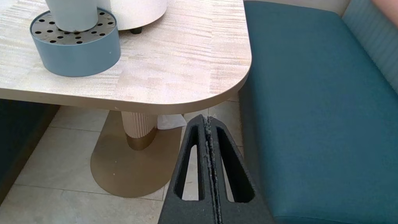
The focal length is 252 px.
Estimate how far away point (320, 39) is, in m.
1.104
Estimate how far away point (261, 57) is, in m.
0.987
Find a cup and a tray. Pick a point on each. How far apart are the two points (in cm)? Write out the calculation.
Cup: pixel (71, 11), depth ≈ 32.8 cm
Tray: pixel (75, 52), depth ≈ 33.2 cm
Offset across the image ≈ 5.3 cm
Depth offset = 33.2 - 32.8 = 0.4 cm
Total distance = √(offset across the image² + depth offset²) = √(5.3² + 0.4²) = 5.3 cm
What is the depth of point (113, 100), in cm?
33.4
